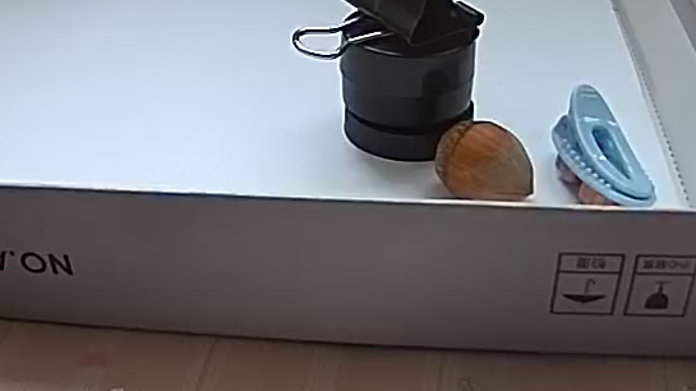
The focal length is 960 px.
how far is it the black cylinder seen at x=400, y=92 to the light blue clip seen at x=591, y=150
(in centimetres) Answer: roughly 4.7 cm
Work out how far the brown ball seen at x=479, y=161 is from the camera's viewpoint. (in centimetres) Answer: roughly 21.3 cm
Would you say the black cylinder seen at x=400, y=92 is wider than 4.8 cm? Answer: nope
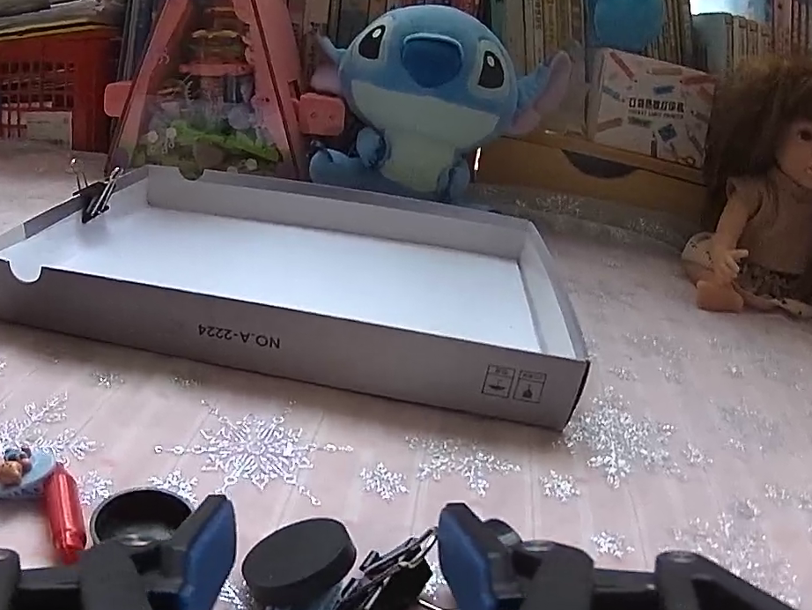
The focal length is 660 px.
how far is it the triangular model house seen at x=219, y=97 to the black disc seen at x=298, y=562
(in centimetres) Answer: roughly 46.0 cm
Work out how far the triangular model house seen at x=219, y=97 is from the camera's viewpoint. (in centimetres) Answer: roughly 53.2 cm
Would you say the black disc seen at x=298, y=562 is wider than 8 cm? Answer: nope
